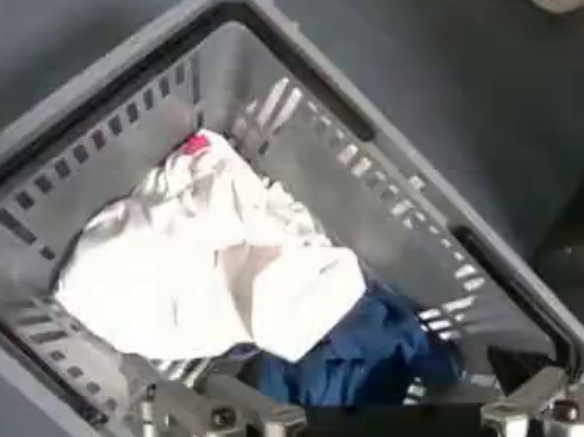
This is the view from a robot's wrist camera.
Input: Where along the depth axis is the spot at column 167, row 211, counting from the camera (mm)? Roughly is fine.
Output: The spot at column 167, row 211 lies at roughly 508mm from the camera.
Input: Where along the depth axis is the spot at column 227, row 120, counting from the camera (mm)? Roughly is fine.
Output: The spot at column 227, row 120 lies at roughly 563mm from the camera.
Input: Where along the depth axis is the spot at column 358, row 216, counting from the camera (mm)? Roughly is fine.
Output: The spot at column 358, row 216 lies at roughly 516mm from the camera.
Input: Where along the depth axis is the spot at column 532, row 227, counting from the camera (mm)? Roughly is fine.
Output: The spot at column 532, row 227 lies at roughly 699mm from the camera.
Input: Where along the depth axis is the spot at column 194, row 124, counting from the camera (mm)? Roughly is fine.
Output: The spot at column 194, row 124 lies at roughly 542mm from the camera.
